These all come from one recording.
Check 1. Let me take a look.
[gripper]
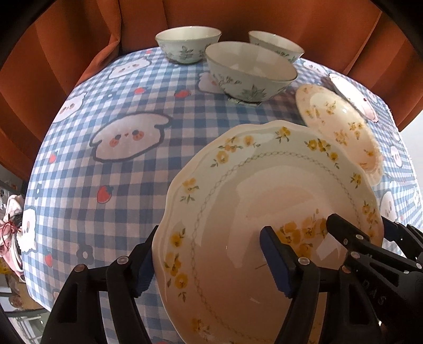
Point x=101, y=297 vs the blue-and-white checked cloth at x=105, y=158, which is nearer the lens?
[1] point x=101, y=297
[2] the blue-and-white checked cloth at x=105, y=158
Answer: 1
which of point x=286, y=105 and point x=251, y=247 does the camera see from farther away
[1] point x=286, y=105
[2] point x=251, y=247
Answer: 1
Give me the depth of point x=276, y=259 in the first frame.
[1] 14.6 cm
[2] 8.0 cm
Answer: 2
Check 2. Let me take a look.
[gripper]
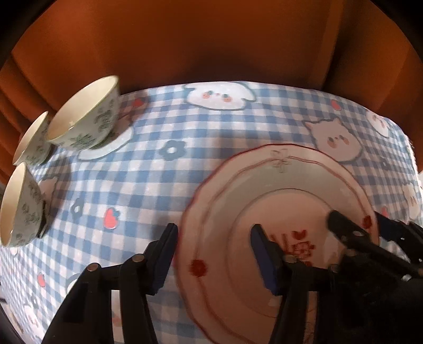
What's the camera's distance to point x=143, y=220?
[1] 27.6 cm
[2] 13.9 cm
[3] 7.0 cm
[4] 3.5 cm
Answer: 2
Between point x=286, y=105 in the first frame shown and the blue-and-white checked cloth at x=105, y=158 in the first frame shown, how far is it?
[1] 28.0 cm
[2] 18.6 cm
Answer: 1
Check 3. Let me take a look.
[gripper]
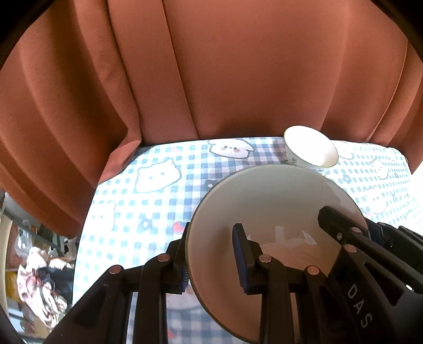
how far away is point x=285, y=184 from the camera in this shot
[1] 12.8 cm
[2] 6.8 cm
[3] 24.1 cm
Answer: 1
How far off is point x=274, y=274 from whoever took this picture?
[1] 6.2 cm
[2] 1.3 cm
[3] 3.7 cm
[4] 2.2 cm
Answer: 1
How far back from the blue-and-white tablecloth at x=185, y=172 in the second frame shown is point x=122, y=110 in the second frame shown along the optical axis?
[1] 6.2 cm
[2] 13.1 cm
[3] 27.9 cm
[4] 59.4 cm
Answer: 1
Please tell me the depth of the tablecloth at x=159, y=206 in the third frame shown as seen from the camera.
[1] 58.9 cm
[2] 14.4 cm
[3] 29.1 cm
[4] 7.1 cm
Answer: 3
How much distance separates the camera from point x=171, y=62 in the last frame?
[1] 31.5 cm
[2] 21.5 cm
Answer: 2
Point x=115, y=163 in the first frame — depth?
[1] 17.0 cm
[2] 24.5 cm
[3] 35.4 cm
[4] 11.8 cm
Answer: 1
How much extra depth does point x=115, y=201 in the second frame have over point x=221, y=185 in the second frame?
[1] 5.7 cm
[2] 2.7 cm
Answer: 2
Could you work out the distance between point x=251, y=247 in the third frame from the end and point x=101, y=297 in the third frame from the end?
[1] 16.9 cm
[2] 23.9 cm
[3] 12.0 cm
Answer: 1
